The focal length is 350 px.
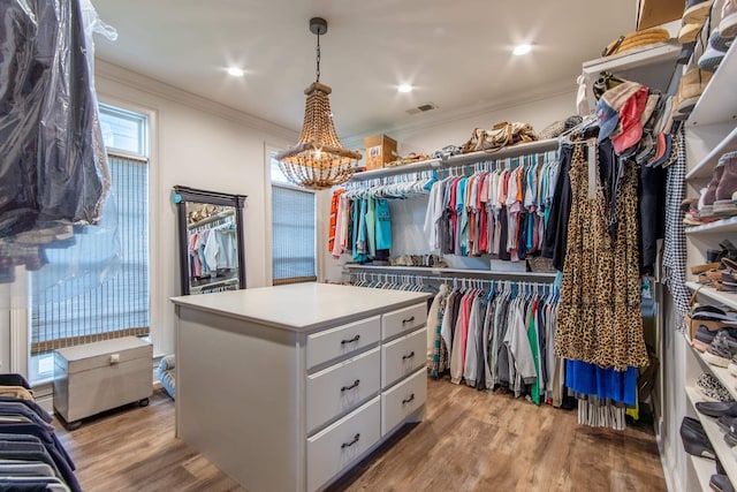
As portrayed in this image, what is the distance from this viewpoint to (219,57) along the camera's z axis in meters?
2.67

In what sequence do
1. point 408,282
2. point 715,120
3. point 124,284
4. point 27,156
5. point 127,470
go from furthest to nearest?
1. point 408,282
2. point 124,284
3. point 127,470
4. point 715,120
5. point 27,156

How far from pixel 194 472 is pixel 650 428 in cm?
282

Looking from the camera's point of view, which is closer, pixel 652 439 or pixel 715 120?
pixel 715 120

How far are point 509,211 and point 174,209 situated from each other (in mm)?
2996

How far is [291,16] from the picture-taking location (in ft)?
7.23

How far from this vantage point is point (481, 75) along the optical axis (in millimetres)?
2959

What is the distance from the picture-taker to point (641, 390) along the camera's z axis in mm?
2291

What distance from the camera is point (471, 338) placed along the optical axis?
2.93 metres

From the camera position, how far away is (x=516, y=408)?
2594mm

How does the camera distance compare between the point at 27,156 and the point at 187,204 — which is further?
the point at 187,204

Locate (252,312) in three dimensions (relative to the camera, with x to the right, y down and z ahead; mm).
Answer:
(-550, 317, 1649)

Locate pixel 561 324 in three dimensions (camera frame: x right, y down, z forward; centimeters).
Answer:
(117, 47, 210)

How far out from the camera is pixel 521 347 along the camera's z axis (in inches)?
105

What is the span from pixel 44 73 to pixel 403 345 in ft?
6.21

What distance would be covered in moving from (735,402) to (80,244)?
2.08m

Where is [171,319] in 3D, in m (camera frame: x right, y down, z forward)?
(-1.84, 0.69, 3.23)

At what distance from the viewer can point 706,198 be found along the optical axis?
1.26 meters

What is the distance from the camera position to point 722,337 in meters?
1.17

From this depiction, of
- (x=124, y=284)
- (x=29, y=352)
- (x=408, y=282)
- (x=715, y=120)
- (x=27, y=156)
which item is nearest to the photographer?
(x=27, y=156)

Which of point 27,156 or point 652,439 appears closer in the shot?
point 27,156

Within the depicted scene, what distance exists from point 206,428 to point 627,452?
2401mm

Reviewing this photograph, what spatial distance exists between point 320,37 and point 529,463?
9.75 ft
